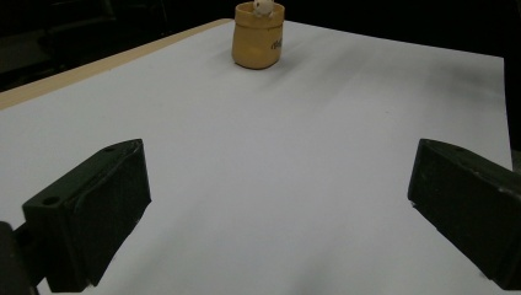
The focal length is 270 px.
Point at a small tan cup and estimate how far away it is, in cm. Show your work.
Pixel: (257, 33)
Endpoints: (233, 33), (282, 37)
Size in pixels = √((282 - 233)² + (37 - 33)²) = 49 px
Actual size ≈ 7.2 cm
Depth = focal length × actual size / size in pixels = 270 × 7.2 / 49 = 39.7 cm
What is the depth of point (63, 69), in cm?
103.0
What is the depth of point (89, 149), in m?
0.256
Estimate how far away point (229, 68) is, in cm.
40.8
